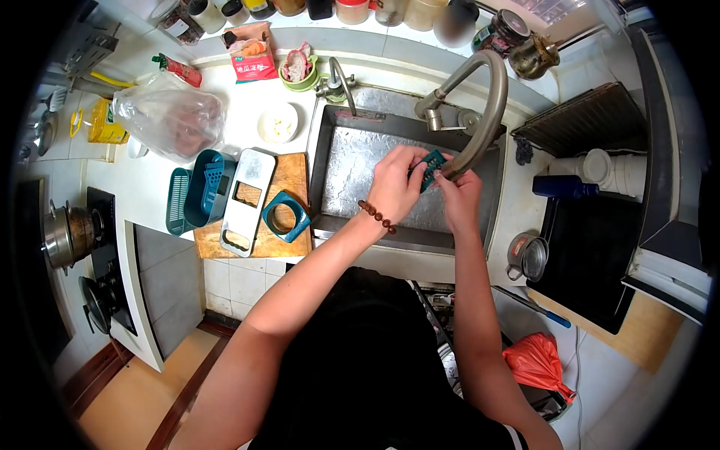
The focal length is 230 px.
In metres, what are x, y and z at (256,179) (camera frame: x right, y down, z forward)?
(-0.285, -0.104, 0.545)

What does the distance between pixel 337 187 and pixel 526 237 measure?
66.8 cm

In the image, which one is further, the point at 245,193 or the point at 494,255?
the point at 494,255

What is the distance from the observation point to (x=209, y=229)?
56.8cm

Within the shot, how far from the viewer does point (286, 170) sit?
56.3cm

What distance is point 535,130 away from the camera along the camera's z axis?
1.719 ft

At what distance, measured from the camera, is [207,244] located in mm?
581

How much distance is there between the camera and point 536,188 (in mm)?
630

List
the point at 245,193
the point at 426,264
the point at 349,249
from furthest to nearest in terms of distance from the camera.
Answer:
the point at 426,264 > the point at 245,193 > the point at 349,249

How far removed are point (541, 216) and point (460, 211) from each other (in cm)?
55.4

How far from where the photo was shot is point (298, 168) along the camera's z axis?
1.854ft

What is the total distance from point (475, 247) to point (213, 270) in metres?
1.681

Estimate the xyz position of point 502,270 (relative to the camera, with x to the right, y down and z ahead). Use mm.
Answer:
(460, 169, 662)

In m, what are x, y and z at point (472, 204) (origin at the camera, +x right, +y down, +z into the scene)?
(0.174, -0.025, 0.348)

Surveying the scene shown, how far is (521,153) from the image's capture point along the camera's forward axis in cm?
59.4

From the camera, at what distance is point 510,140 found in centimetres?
60.0

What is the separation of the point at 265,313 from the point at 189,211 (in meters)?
0.443

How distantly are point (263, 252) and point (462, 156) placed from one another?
546 mm

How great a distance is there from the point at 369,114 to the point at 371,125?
0.124 meters

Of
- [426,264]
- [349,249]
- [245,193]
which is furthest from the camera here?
[426,264]

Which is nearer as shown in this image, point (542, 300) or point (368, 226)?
point (368, 226)

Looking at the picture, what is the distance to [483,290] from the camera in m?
0.336

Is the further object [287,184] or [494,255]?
[494,255]
